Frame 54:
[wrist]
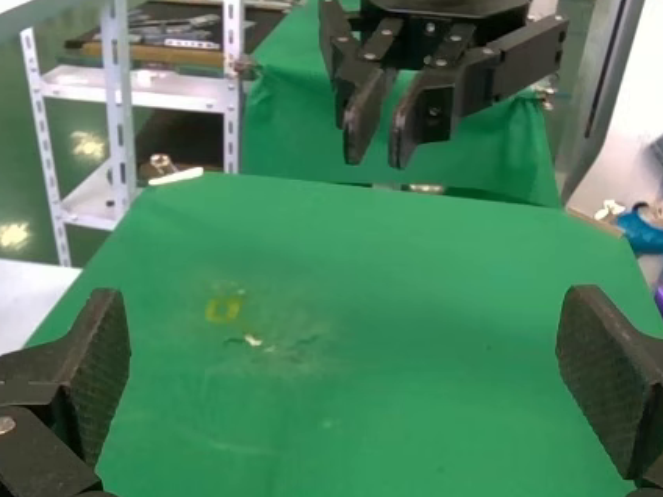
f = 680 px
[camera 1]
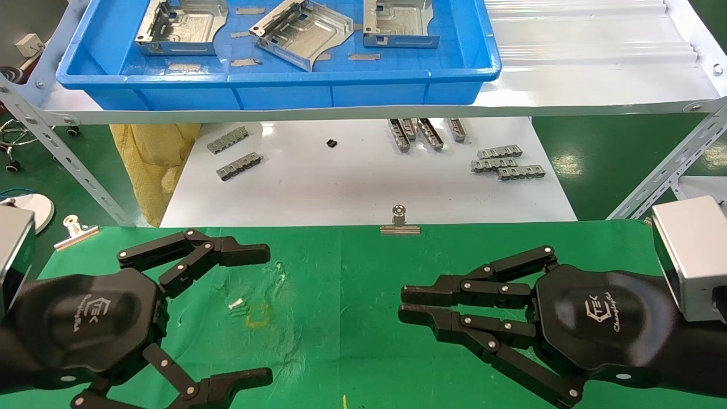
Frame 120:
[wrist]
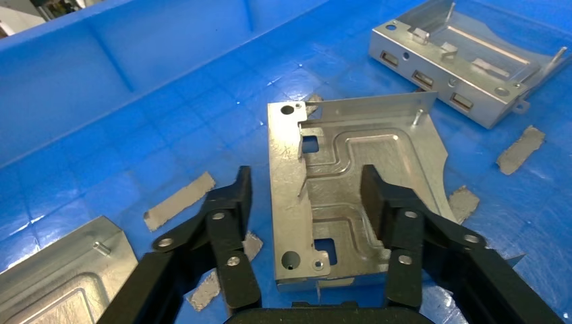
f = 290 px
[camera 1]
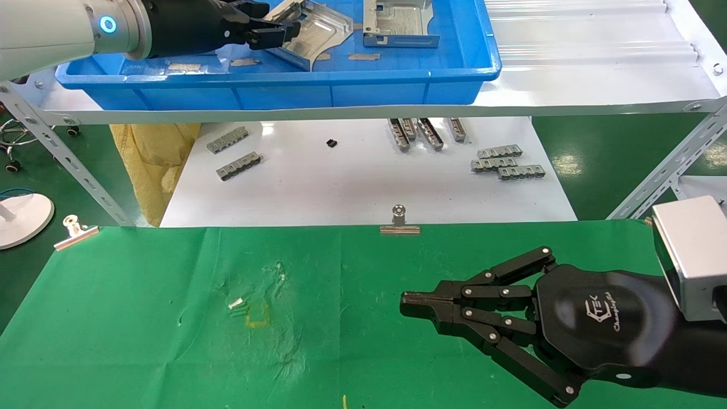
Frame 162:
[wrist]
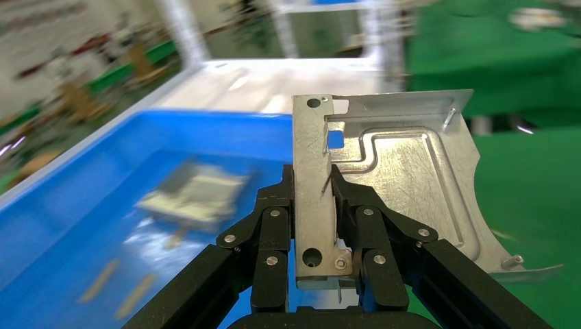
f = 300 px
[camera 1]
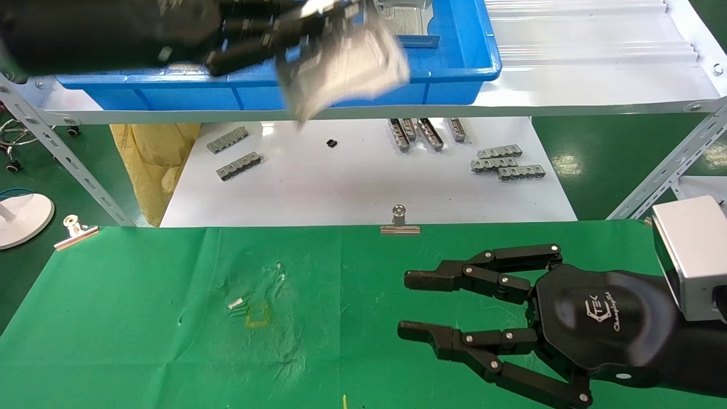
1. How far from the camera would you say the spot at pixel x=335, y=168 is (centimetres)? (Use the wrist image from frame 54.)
144.3
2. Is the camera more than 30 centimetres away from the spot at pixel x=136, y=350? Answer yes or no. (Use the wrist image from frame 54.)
yes
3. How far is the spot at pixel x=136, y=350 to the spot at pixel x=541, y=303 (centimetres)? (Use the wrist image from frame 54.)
41.0
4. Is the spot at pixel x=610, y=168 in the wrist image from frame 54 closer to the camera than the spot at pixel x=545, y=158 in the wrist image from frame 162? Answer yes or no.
no
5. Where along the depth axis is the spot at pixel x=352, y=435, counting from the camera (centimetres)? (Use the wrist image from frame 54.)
53.9
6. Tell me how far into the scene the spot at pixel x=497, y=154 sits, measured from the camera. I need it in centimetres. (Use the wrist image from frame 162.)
68.0
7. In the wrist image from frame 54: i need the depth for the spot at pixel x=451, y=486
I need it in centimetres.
50.7
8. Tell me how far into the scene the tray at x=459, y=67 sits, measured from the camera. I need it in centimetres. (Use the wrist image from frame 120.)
29.5
